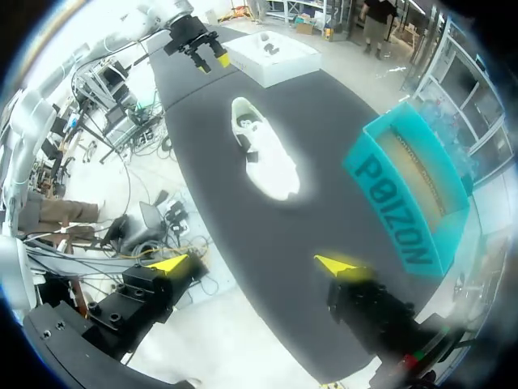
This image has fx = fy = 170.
The span of the sneaker at (270, 168) from edge to edge is 8.9 cm.
Of the sneaker at (270, 168) and the shoebox at (252, 54), the one farther from the camera is the shoebox.
distance from the shoebox at (252, 54) to the sneaker at (270, 168) is roughly 55.8 cm
